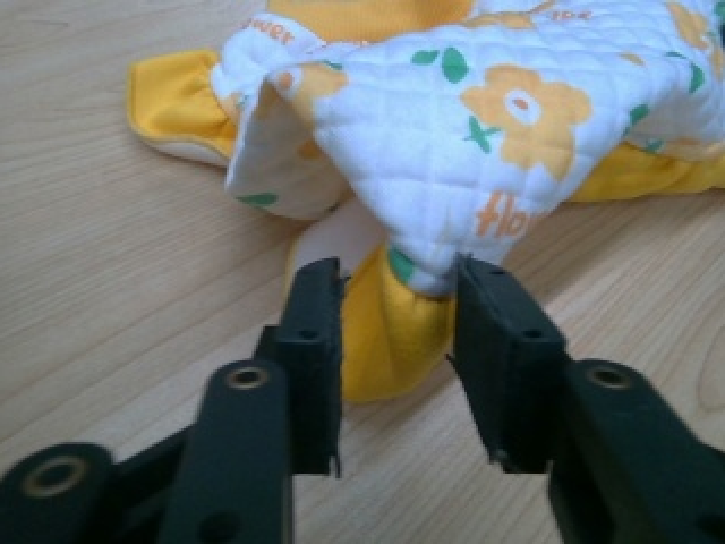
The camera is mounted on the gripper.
whats closer to the camera the point at [565, 372] or the point at [558, 28]
point at [565, 372]
whats closer to the camera the point at [309, 200] or the point at [687, 241]
point at [309, 200]
whats closer to the camera the point at [182, 55] or the point at [80, 214]
point at [80, 214]
Range to the point at [678, 202] (inches)?
8.0
